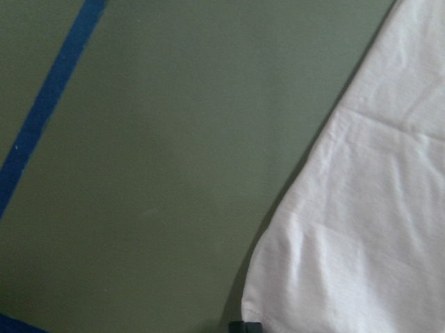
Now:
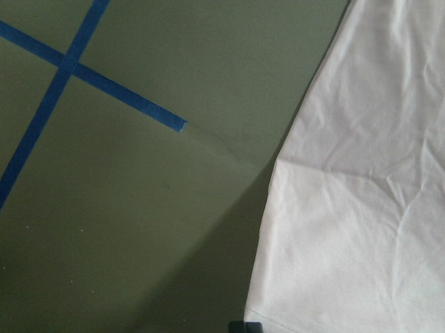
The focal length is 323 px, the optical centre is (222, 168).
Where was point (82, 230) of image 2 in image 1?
out of view
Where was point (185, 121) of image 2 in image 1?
out of view
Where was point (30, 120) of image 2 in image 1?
out of view
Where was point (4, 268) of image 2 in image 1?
out of view
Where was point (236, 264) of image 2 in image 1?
out of view
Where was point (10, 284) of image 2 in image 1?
out of view
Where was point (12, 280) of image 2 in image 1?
out of view
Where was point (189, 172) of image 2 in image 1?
out of view
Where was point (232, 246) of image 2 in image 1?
out of view
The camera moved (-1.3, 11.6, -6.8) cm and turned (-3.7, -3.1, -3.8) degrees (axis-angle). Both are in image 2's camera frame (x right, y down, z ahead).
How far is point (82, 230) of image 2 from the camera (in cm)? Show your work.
In image 1: out of view, so can't triangulate
Depth by eye ≈ 24.0 cm
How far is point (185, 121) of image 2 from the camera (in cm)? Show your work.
In image 1: out of view, so can't triangulate
Depth by eye ≈ 23.6 cm
